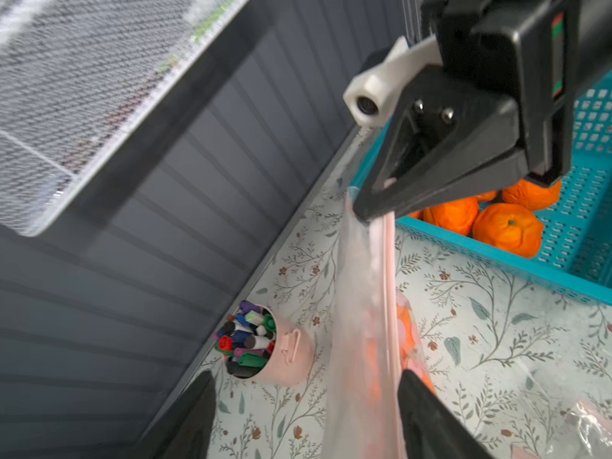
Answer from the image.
Which direction in the picture, left or right, would the orange near (509, 228) travel if it were pushed directly toward the gripper? Answer in JSON.
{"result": "left"}
Want the orange near (509, 228) farther from the image centre? Push it from which side, right or left? Answer in JSON.
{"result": "left"}
